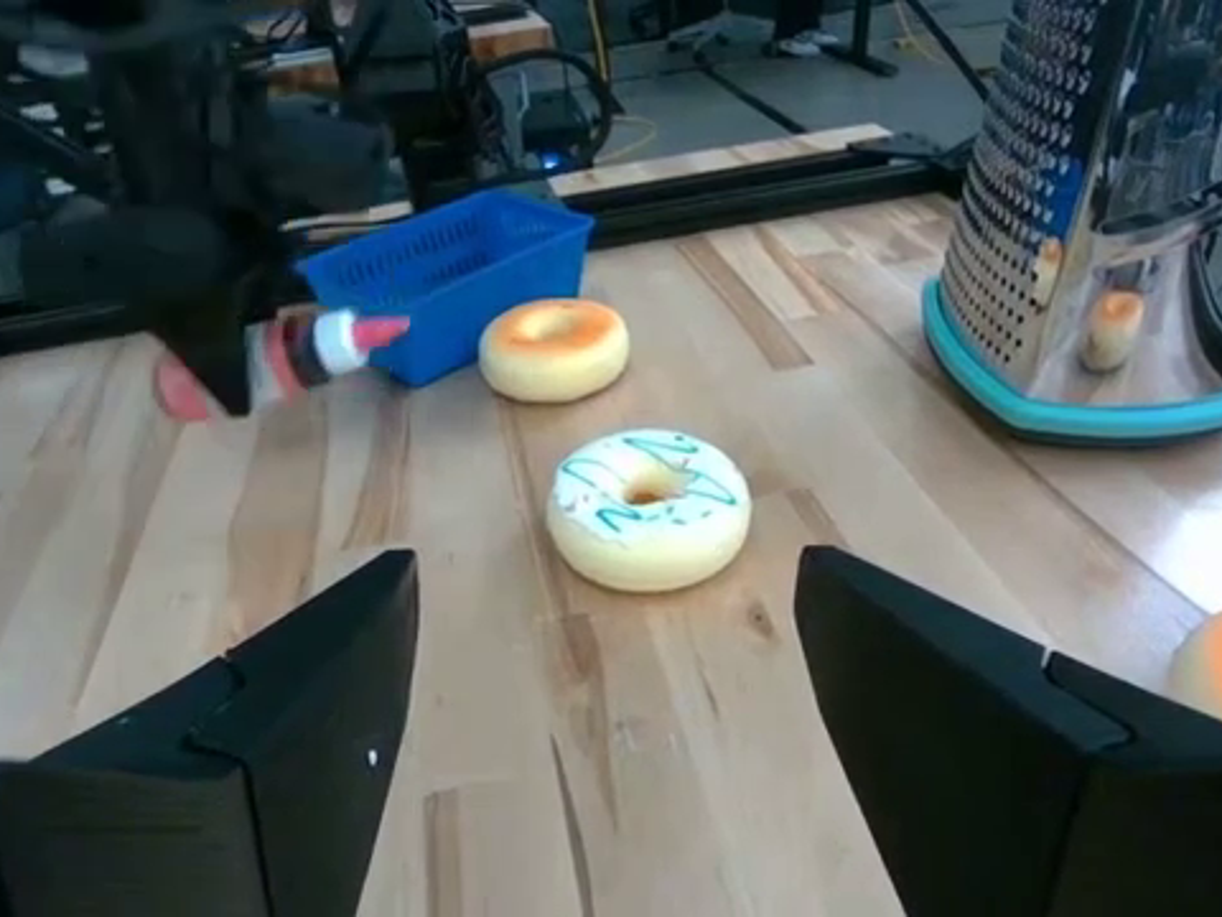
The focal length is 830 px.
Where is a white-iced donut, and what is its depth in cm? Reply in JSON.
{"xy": [650, 495], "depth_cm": 34.3}
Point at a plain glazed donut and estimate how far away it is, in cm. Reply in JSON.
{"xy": [556, 345], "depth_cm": 43.6}
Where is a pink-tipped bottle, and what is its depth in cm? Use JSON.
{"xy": [306, 347], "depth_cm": 37.0}
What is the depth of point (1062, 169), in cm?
31.8
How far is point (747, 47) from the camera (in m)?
4.677
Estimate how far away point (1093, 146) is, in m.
0.303
